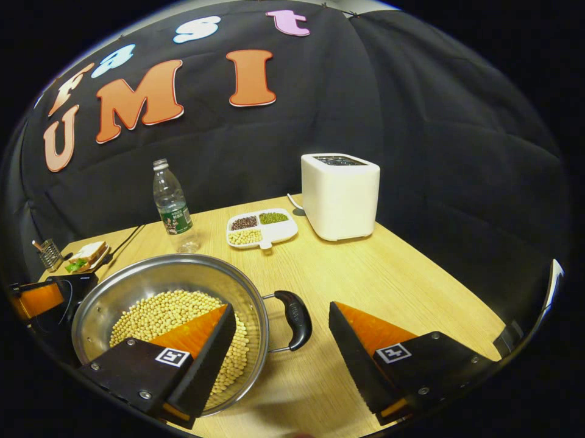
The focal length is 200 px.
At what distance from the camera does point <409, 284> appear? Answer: It's about 26.0 centimetres away.
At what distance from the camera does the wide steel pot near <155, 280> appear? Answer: It's about 24.2 centimetres away.
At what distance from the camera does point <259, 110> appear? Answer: It's about 60.0 centimetres away.
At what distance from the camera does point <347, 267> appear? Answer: It's about 32.1 centimetres away.
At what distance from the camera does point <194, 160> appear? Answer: It's about 59.4 centimetres away.
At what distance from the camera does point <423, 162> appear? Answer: It's about 60.2 centimetres away.
